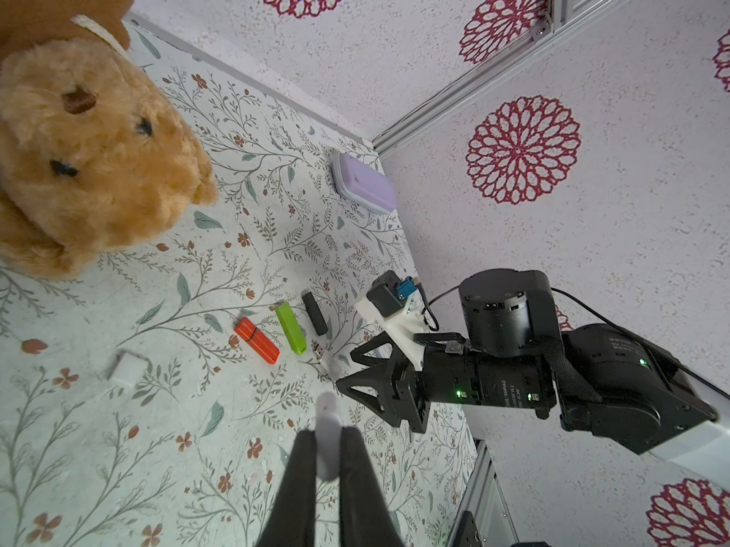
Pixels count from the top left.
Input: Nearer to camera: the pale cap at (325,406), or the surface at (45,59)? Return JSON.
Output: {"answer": "pale cap at (325,406)"}
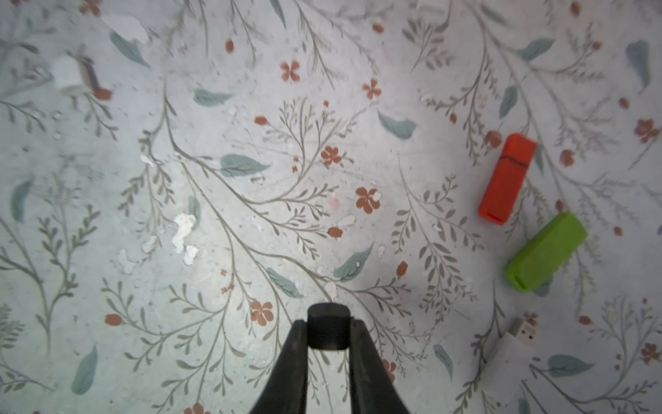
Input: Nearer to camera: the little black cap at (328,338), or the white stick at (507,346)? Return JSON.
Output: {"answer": "little black cap"}
